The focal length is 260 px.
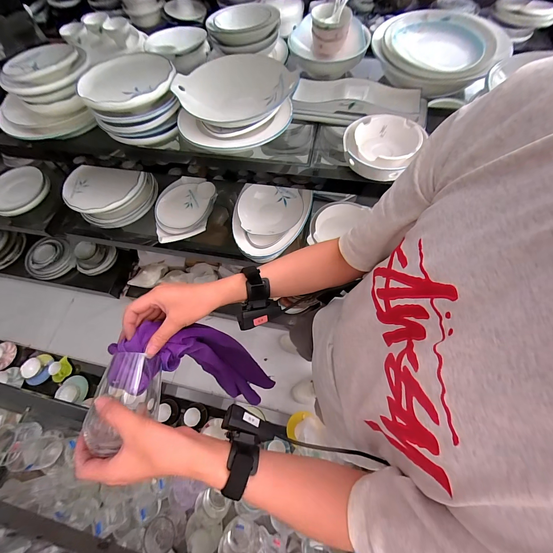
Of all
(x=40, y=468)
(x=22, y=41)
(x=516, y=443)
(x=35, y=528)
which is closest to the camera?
(x=516, y=443)

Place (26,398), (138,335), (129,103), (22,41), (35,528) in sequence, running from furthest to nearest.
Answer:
1. (22,41)
2. (26,398)
3. (129,103)
4. (35,528)
5. (138,335)

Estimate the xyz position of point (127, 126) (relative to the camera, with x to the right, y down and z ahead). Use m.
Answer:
(-0.376, -0.378, 0.646)

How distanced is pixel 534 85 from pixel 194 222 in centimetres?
94.6

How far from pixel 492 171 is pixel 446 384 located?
17.4cm

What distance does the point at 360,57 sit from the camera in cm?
78.0

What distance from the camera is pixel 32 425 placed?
0.748 meters

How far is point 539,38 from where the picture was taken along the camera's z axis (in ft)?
5.215

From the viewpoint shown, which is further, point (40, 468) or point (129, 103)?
point (40, 468)

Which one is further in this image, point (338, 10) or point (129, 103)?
point (338, 10)

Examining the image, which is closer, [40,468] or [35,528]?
[35,528]

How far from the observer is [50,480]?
0.675 metres

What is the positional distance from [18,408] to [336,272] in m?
1.078

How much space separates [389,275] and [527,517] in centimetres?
20.2

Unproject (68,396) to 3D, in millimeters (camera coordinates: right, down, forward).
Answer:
(-996, 574, 1225)

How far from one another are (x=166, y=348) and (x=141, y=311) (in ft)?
0.201

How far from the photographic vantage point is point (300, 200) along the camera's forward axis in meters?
0.898

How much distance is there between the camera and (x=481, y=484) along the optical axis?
0.553 feet

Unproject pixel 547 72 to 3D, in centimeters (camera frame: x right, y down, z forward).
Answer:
(20.4, -15.3, 19.2)

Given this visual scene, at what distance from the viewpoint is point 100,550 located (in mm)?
408

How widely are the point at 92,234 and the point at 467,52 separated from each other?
4.957 feet

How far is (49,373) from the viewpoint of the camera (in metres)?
1.239

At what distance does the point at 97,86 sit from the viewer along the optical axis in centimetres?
64.2
